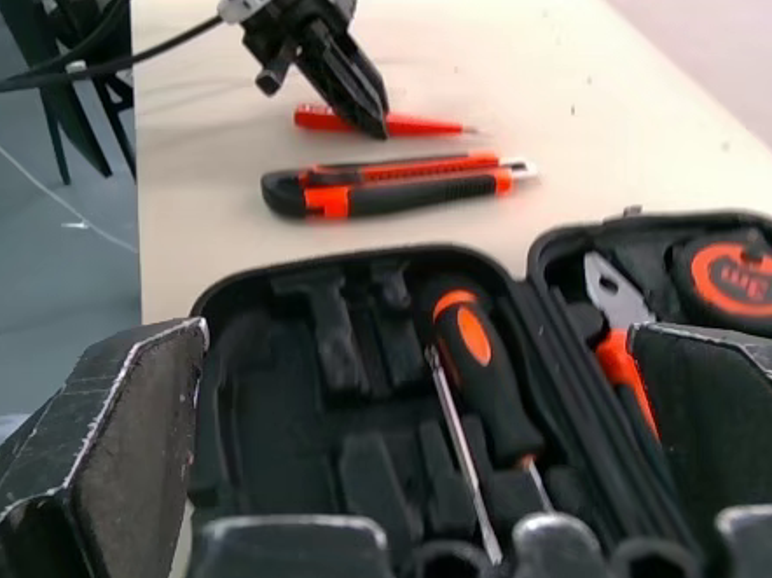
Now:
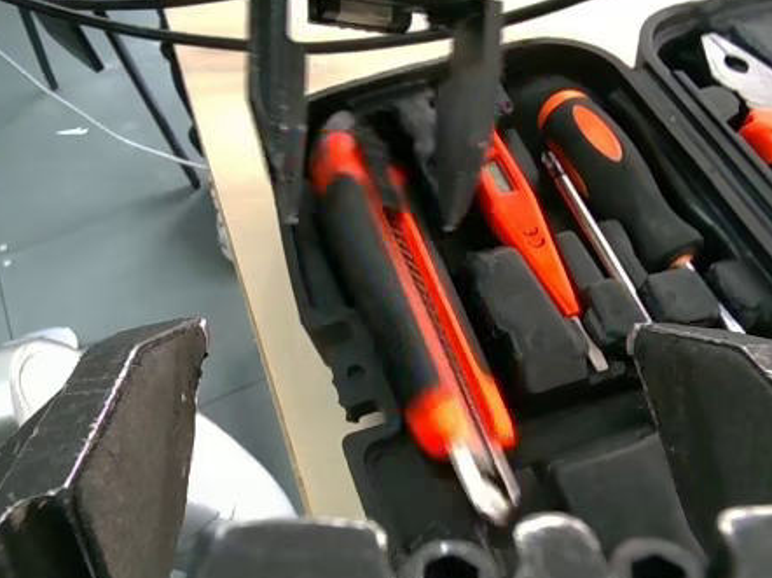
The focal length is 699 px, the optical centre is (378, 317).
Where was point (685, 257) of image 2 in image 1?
[529, 458]
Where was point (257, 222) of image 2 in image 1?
hidden
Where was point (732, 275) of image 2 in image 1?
[563, 480]
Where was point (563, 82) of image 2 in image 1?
[459, 283]
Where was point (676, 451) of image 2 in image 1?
on the gripper
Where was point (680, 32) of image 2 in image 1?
[568, 249]
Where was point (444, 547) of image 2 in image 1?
on the gripper
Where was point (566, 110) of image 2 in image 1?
[453, 311]
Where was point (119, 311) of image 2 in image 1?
hidden
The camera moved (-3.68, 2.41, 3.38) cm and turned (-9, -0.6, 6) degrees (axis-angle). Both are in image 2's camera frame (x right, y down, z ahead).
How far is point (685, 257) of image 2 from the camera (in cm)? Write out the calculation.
Same point in image 1: (529, 458)
Lens distortion: small
Corrected for the turn = (529, 458) rotated by (9, 0.6, -6) degrees = (542, 330)
Shift in x = 542 − 685 = -143 px
Pixels from centre = 542 − 378 = 164 px
Depth = (focal length × move right − pixels from centre × move ahead) / shift = (699 × (-3.68) − 164 × 3.38) / (-143) = (-2572.32 − 554.32) / (-143) = -3126.64 / (-143) = 21.9 cm
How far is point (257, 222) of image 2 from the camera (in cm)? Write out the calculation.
Same point in image 1: hidden, so can't triangulate
Depth by eye ≈ 26.4 cm
